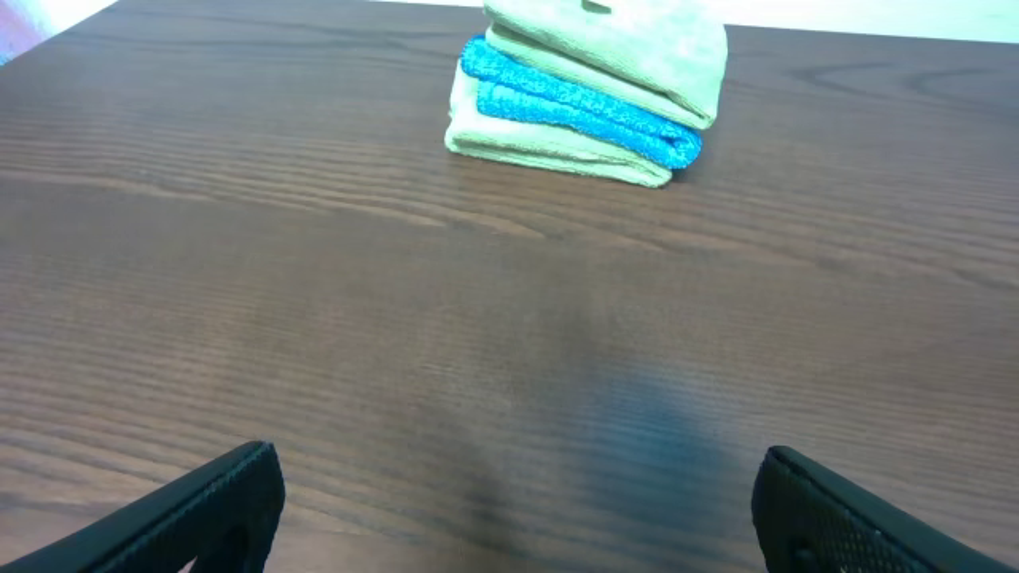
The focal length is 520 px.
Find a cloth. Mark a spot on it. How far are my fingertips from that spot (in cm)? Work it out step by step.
Where the fingertips would meet: at (508, 470), depth ≈ 9.5 cm
Cloth: at (642, 50), depth ≈ 30.3 cm
Ahead = object depth - fingertip depth = 30.3 - 9.5 = 20.8 cm
Right of the fingertips ≈ 7.7 cm
Down from the fingertips ≈ -17.4 cm
Distance = sqrt(ahead^2 + right^2 + down^2) = sqrt(20.8^2 + 7.7^2 + (-17.4)^2) = 28.2 cm
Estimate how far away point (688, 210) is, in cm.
33.3
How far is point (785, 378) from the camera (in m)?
0.251
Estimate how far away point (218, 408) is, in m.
0.242
